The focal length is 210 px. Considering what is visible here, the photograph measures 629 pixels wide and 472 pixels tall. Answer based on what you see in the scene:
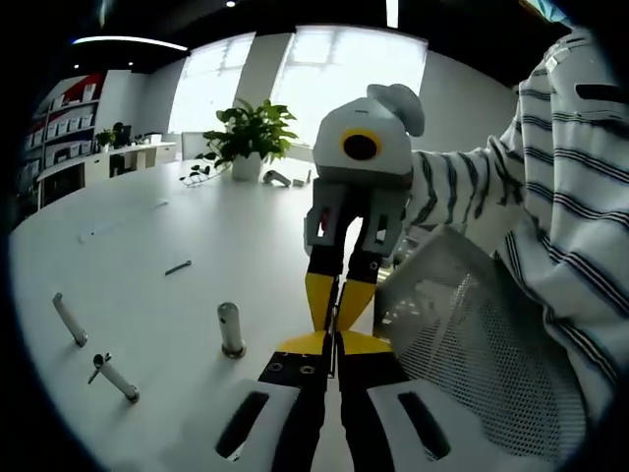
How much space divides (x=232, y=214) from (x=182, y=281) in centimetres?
26.7

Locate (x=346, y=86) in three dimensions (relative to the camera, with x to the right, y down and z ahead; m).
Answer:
(0.212, -1.828, 1.966)

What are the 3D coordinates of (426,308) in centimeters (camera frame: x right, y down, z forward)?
(14.0, 9.8, 26.4)

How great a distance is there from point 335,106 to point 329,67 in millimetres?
580

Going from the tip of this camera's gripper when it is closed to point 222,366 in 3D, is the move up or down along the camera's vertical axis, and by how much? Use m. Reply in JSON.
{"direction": "down", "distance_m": 0.070}

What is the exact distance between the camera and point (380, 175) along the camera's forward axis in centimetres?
14.8

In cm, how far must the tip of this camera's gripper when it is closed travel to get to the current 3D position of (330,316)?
1.9

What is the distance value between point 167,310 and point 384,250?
260 millimetres

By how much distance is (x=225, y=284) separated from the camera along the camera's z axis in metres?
0.268

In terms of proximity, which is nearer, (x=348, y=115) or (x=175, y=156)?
(x=348, y=115)

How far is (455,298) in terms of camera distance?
0.733 feet

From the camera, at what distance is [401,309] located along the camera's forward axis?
0.296 meters

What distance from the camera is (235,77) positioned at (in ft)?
7.080

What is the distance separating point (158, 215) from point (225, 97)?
10.080 ft

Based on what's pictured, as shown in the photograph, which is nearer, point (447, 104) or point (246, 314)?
point (246, 314)

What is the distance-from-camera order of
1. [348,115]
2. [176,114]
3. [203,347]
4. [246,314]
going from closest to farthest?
1. [348,115]
2. [203,347]
3. [246,314]
4. [176,114]

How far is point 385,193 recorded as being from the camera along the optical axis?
16.4cm

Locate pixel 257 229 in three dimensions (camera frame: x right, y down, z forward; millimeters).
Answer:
(-159, -23, 443)

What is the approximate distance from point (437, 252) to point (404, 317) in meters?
0.110

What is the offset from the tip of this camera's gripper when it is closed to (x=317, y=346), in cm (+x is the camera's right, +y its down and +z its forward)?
(-0.9, -0.4, -1.9)

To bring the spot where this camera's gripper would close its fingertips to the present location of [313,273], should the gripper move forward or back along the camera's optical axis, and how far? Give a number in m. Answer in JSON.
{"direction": "forward", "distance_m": 0.028}

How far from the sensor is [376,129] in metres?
0.118

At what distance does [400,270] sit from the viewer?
328mm

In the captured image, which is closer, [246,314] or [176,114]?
[246,314]

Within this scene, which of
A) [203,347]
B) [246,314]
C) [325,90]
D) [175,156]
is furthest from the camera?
[175,156]

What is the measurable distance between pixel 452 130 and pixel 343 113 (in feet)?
8.269

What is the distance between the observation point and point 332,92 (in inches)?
80.04
